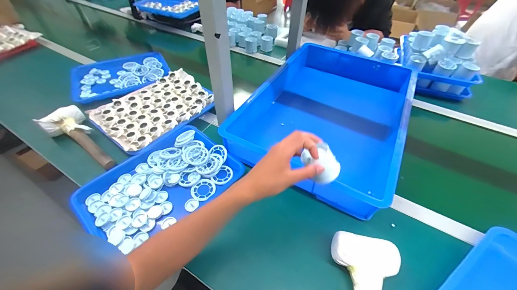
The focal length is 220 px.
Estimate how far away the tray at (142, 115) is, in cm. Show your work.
Endpoints: (105, 134), (203, 88)
Actual size ≈ 34.5 cm
Apparent size = √((203 - 105)² + (134 - 88)²) = 108 px
Distance = focal length · actual size / apparent size = 220 · 34.5 / 108 = 70.3 cm
